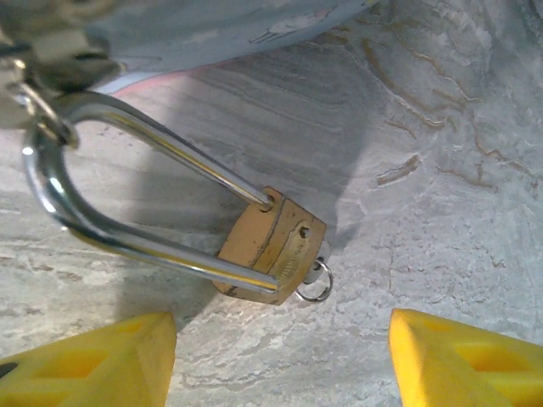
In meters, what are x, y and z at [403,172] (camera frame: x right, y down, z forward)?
(0.051, -0.012, 0.131)

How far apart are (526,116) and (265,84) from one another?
14.7 centimetres

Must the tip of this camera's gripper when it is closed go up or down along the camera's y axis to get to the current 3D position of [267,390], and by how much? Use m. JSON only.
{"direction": "down", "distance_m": 0.030}

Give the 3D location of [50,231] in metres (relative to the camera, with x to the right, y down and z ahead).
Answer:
(-0.054, 0.007, 0.079)

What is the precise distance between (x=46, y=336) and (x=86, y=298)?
12mm

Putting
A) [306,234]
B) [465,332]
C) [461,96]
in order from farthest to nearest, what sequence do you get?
[461,96] → [306,234] → [465,332]

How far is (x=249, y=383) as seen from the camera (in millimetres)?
111

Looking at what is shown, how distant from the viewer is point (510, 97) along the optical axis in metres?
0.159

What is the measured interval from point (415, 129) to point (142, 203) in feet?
0.344

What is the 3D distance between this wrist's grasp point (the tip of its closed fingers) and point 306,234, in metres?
0.028

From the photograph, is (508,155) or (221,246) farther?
(508,155)

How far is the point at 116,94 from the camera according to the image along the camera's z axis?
0.082 meters

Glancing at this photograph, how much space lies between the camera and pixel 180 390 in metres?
0.100

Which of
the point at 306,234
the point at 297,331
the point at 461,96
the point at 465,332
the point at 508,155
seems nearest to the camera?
the point at 465,332

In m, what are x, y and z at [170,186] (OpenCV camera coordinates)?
(-0.029, -0.005, 0.091)

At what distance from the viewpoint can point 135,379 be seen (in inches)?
2.74

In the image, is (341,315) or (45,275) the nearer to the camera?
(45,275)

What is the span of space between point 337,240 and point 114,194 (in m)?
0.074

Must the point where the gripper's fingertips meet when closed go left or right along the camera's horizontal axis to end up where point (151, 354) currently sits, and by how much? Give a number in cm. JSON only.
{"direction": "left", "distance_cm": 3.1}

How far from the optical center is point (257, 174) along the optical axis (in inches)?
4.03

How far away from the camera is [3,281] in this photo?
0.250 feet

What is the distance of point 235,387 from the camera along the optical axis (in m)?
0.108

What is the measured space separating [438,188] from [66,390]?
142 millimetres

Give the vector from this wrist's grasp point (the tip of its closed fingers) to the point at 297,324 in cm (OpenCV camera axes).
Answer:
(0.6, 0.7, 2.4)

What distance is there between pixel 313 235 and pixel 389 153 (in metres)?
0.052

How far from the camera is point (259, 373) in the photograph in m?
0.112

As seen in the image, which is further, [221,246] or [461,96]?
[461,96]
